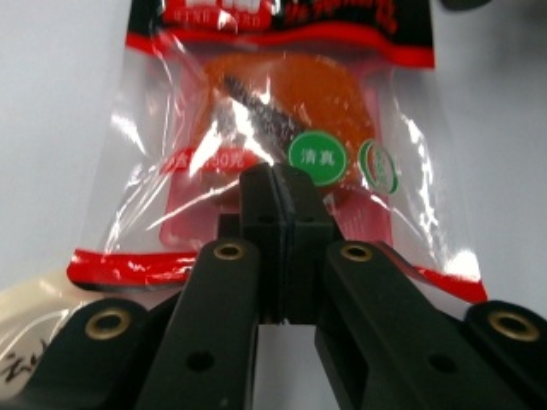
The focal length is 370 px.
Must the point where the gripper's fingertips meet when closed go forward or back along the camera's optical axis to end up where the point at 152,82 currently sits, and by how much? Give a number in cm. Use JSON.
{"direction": "forward", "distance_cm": 2.3}

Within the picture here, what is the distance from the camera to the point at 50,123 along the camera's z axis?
136 millimetres

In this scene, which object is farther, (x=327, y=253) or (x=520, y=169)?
(x=520, y=169)

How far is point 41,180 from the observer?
12.6 centimetres

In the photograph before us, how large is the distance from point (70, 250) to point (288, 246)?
78 mm

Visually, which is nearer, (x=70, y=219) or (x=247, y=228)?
(x=247, y=228)

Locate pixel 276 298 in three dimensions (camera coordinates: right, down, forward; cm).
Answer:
(0.0, 2.0, 8.1)

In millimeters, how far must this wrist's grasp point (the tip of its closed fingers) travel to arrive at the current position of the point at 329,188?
18

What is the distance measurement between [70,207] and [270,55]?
0.088 meters

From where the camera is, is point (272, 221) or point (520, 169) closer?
point (272, 221)

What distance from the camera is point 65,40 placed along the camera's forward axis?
0.155 m

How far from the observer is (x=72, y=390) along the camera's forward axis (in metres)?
0.046

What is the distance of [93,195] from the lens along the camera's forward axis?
0.412ft

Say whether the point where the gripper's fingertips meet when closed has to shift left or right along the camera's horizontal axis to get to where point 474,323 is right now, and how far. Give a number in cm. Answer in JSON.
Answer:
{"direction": "right", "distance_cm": 3.1}

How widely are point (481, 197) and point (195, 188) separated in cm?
10.4

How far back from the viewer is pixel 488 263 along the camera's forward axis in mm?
129

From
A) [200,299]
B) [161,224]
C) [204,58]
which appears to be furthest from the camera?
[204,58]

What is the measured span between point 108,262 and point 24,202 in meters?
0.053

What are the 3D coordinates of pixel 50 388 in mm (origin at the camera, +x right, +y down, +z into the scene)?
(-29, 24, 46)

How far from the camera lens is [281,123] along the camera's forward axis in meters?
0.106

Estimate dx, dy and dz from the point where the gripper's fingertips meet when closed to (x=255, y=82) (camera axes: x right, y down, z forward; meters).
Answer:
(-0.007, -0.039, 0.002)

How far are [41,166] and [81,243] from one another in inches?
1.39

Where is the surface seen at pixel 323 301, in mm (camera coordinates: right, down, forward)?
(11, 21, 80)

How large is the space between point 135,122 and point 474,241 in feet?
0.422

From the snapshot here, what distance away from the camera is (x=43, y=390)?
4.6cm

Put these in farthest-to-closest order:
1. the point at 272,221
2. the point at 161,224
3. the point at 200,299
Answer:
the point at 161,224 > the point at 272,221 > the point at 200,299

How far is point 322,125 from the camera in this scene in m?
0.106
